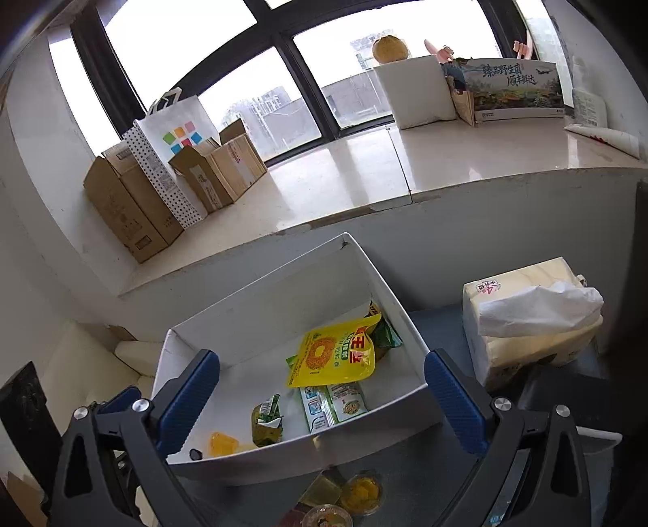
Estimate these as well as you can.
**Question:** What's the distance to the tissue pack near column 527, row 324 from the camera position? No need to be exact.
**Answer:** about 130 millimeters

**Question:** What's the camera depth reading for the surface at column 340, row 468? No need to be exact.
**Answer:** about 205 millimeters

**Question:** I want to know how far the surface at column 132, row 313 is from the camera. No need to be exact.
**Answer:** about 693 millimeters

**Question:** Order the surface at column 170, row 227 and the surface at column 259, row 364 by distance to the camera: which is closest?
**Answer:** the surface at column 259, row 364

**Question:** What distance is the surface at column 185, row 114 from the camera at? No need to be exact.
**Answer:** about 607 millimeters

